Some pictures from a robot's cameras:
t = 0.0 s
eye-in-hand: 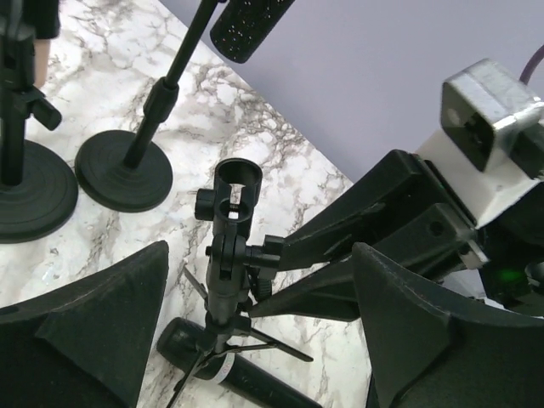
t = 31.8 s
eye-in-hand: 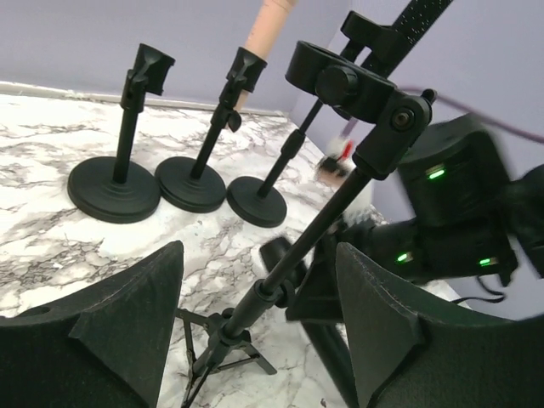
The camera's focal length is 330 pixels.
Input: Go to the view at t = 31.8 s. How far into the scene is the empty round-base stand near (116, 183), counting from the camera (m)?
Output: Its depth is about 0.425 m.
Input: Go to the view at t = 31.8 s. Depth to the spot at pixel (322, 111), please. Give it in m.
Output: Estimated at 0.892 m.
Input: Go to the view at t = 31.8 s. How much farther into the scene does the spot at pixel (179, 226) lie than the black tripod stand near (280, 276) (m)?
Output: 0.236 m more distance.
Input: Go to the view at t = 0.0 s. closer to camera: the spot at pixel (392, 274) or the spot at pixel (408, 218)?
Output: The spot at pixel (392, 274) is closest.
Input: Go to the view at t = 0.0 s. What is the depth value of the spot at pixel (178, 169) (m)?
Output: I'd estimate 0.453 m.
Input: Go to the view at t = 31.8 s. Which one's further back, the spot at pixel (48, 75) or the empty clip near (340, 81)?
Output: Farther: the spot at pixel (48, 75)
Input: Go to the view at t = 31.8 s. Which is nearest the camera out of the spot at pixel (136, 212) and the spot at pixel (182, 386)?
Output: Going with the spot at pixel (182, 386).
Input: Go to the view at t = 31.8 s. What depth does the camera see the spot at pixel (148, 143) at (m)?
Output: The depth is 0.550 m.
